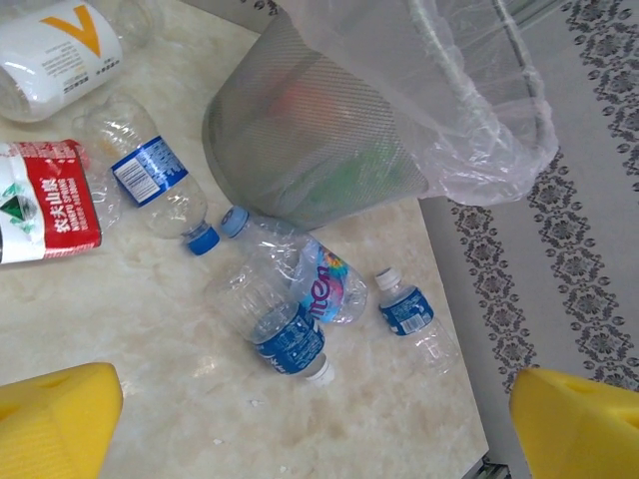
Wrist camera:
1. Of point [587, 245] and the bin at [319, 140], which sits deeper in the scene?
It's point [587, 245].
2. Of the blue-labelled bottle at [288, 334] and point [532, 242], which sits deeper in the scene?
It's point [532, 242].
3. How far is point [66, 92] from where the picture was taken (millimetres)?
That's 311 millimetres.
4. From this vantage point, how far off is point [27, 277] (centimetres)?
Close to 29.8 centimetres.
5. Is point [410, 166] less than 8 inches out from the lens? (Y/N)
N
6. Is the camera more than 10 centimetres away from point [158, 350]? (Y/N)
Y
